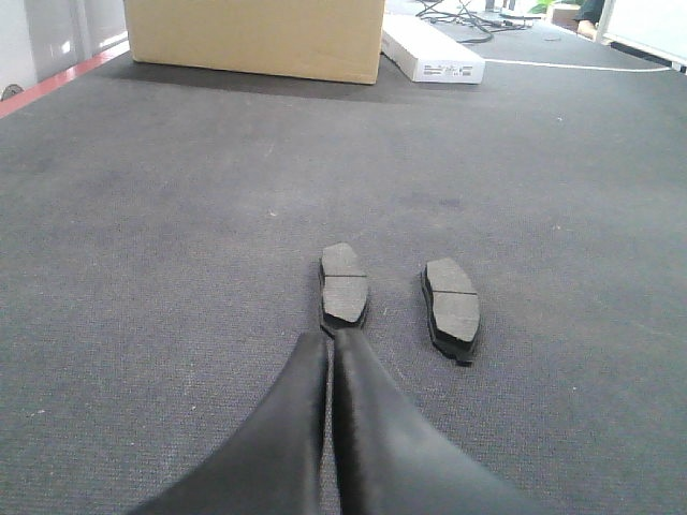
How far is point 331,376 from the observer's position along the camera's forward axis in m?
0.111

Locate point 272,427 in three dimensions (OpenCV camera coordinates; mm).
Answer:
(-9, 30, 82)

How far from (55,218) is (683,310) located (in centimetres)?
51.7

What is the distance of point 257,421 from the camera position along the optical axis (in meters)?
0.085

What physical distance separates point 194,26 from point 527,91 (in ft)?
2.050

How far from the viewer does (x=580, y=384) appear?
0.333 meters

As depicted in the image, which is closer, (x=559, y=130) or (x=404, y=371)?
(x=404, y=371)

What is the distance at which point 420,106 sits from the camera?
0.869m

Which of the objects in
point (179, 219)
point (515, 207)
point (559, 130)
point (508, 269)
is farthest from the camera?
point (559, 130)

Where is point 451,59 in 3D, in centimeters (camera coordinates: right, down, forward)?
(22.9, -33.2, 100.9)

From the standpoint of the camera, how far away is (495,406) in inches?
12.30

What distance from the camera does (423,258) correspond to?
0.450m

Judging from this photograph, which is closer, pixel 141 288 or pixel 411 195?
pixel 141 288

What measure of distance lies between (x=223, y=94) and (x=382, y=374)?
0.802m

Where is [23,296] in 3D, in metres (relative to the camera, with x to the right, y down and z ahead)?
(-0.212, 0.043, 0.367)

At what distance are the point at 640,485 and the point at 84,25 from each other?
3.634 feet

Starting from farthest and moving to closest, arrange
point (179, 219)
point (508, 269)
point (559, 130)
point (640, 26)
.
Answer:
1. point (640, 26)
2. point (559, 130)
3. point (179, 219)
4. point (508, 269)

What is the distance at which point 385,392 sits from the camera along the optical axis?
95 mm

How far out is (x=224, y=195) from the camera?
1.727ft

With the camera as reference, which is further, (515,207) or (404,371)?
(515,207)

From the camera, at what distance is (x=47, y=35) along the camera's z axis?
2.969 feet

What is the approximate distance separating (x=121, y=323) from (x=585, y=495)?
288mm

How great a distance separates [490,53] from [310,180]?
3.288 feet
